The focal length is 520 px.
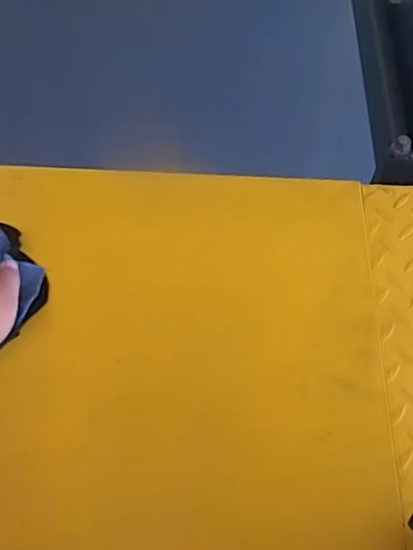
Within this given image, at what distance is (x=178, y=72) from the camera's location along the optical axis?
2565 millimetres

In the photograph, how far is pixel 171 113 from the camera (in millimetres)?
2635

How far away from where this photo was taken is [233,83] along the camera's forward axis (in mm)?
2461

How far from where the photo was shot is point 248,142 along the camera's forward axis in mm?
2543

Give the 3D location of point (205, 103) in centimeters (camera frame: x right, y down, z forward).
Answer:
(1.4, -79.0, 256.6)

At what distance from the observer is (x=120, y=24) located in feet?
8.237

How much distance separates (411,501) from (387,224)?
11.59 inches

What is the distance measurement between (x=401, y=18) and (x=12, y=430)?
86.4 centimetres

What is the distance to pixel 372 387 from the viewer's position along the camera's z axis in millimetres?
471

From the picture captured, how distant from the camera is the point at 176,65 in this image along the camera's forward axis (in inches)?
101.33

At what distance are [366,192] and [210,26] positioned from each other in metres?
2.122

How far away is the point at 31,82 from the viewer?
2.601m

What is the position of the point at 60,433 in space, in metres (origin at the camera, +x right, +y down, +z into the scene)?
(-0.129, 0.146, 0.465)

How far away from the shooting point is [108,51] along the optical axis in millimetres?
2576

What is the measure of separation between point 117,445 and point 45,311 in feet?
0.478

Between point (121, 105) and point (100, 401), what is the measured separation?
2.367 m

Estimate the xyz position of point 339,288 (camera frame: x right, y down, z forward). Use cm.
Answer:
(14.0, 1.7, 52.4)
